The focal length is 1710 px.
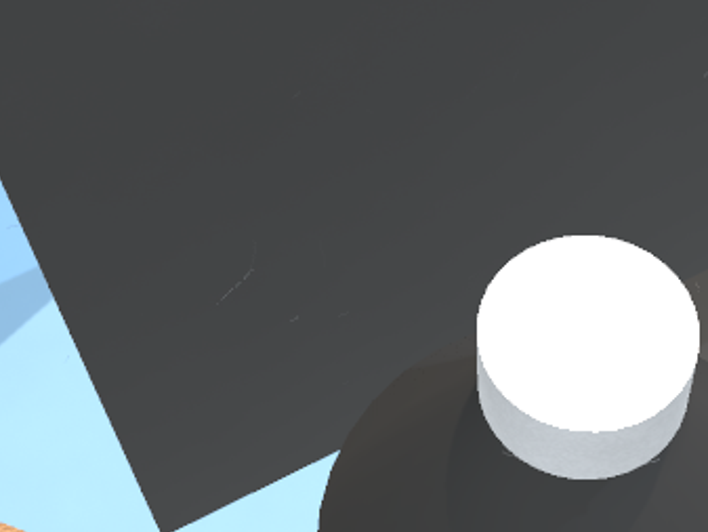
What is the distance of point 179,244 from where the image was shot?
336mm

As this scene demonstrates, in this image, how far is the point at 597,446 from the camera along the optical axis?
22.8 cm

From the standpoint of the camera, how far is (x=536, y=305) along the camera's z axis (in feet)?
0.767

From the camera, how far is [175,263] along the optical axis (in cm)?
34.1
